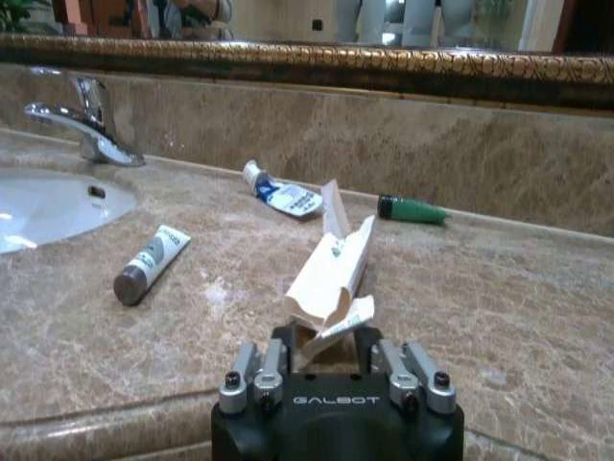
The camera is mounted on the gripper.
closest to cam between pixel [420, 322] and the blue-and-white tube located at [284, 195]?
Answer:
Pixel [420, 322]
At what distance from the camera does pixel [556, 177] appear in millimetres? A rough figure will do.
Answer:
445 millimetres
ok so pixel [195, 356] and pixel [584, 91], which one is further away from the camera in this shot
Answer:
Pixel [584, 91]
what is distance of pixel [206, 188] to the camera
[millimetres] A rough figure will do.
Answer:
518 millimetres
Need the closer of pixel [303, 78] and pixel [526, 323] to the camera.
Answer:
Pixel [526, 323]
So how far is the blue-and-white tube located at [284, 195] from pixel [206, 188] in millimetres? A rough figure will do.
Answer:
142 millimetres
I'm wondering how far pixel [303, 78] is from pixel [195, 356]. [millimetres] A rough figure will do.
Answer:
423 millimetres
